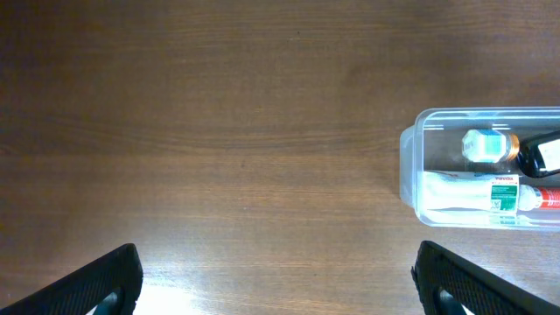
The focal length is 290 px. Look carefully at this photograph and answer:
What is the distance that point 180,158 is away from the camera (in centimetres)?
45.2

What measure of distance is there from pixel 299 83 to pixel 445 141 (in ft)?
0.755

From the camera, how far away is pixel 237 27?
45.0 cm

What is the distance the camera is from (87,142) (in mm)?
471

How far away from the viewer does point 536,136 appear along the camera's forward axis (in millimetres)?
377

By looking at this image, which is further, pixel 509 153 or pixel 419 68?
pixel 419 68

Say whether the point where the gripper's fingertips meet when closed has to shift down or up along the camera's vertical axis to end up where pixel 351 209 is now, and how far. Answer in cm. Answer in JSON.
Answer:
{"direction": "down", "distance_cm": 4.3}

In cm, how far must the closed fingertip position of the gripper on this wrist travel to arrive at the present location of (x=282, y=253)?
35.3

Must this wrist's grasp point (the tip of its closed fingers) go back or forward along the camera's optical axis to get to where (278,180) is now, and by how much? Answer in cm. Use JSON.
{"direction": "forward", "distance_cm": 33.9}

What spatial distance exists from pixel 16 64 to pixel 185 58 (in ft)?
1.010

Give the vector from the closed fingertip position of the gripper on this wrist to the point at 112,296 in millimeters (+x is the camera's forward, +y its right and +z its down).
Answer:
(-16, -47, 5)

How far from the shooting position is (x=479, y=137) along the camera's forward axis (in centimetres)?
37.1

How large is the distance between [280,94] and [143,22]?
0.263m

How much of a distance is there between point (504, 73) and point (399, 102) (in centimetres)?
15.3

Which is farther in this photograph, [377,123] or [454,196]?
[377,123]

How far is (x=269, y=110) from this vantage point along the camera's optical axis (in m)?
0.439

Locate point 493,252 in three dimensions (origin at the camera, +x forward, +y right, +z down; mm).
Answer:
(399, 302, 134)

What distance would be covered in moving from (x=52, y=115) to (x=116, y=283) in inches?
21.16

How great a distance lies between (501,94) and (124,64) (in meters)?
0.585

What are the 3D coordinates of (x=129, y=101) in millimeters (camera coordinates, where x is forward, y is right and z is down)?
(465, -251, -94)

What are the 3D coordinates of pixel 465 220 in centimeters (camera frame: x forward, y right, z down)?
(38.2, 25.0, 8.5)

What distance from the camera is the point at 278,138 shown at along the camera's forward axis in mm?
436

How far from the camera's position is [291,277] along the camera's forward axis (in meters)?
0.428

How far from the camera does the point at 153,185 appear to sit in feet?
1.494

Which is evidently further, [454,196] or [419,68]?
[419,68]
